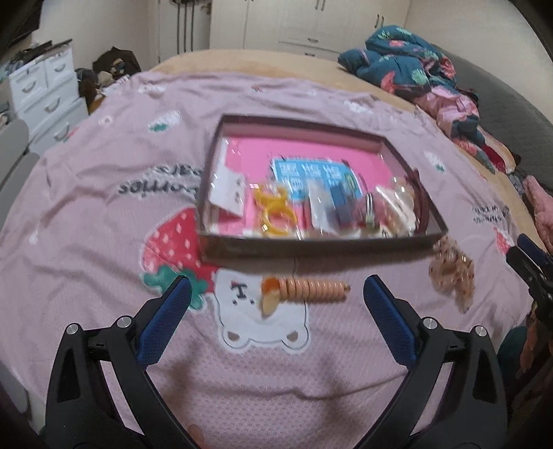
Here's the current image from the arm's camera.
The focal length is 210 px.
What's the depth to point <203, 186>? Answer in millimeters. No need to be exact.
202mm
Give me the depth of point <283, 367>. Answer in millimeters. No need to be exact.
135mm
Please estimate how far point <153, 201> lies from point <283, 367>. Answer in millimeters. No need to be exact.
216mm
Give me the range from the camera to point <341, 323>. Answer in millimeters. No need to be exact.
163mm
Which of point <153, 201> or point <369, 285> is the shorter distance from the camera?
point <369, 285>
Could you estimate how far point <250, 130> is from the camera? Answer in millimeters. No need to be exact.
320mm
What's the depth of point <238, 152> in this frame? Answer in millimeters. No need to be exact.
297mm
